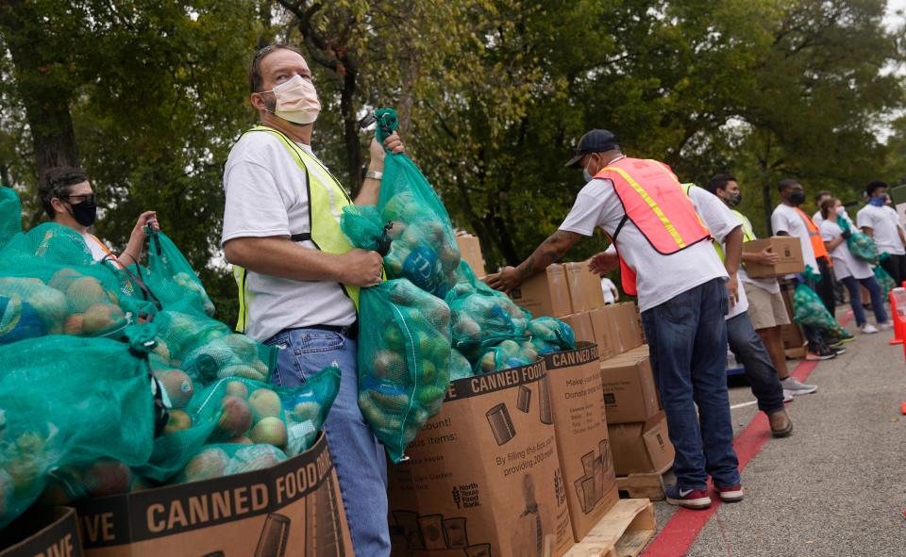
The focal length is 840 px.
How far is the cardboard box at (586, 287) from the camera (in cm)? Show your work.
Edges: (580, 261), (588, 310)
True size ≈ 34.8 cm
Apparent size = √((588 - 580)² + (310 - 261)²) = 50 px
Distance = focal length × true size / apparent size = 840 × 34.8 / 50 = 584.6 cm
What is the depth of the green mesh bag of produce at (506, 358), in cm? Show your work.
Edges: (474, 365), (537, 351)
True size ≈ 27.1 cm
Apparent size = √((537 - 474)² + (365 - 351)²) = 65 px
Distance = focal length × true size / apparent size = 840 × 27.1 / 65 = 350.2 cm
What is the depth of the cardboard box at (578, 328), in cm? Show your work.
Edges: (560, 318), (591, 318)
True size ≈ 20.0 cm
Apparent size = 591 - 560 = 31 px
Distance = focal length × true size / apparent size = 840 × 20.0 / 31 = 541.9 cm
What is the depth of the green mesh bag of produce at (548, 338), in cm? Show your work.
Edges: (529, 334), (574, 334)
True size ≈ 22.4 cm
Apparent size = 574 - 529 = 45 px
Distance = focal length × true size / apparent size = 840 × 22.4 / 45 = 418.1 cm
